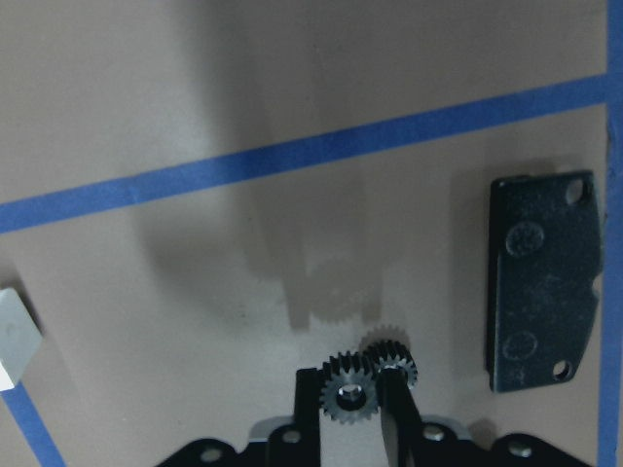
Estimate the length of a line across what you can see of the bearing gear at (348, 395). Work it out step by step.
Real span ~ 2.5 cm
Endpoints: (343, 354), (352, 423)
Span in pixels = sqrt((352 - 343)**2 + (423 - 354)**2) = 70 px
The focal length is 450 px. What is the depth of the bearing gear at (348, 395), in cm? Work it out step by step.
Distance from the camera = focal length * real span / span in pixels = 450 * 2.5 / 70 = 16.1 cm
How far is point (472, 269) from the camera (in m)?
0.17
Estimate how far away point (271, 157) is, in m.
0.15
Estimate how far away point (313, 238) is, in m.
0.17
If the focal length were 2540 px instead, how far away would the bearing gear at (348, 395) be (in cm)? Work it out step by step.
Distance from the camera = focal length * real span / span in pixels = 2540 * 2.5 / 70 = 90.7 cm
